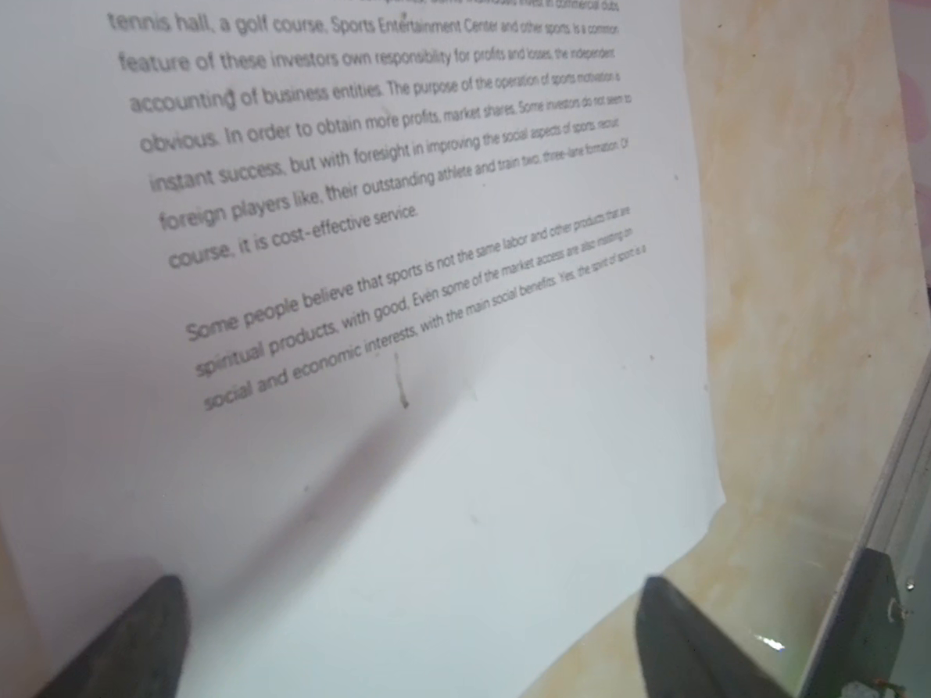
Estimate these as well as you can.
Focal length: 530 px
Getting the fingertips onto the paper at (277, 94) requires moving two centimetres left, eight centimetres up and five centimetres forward.
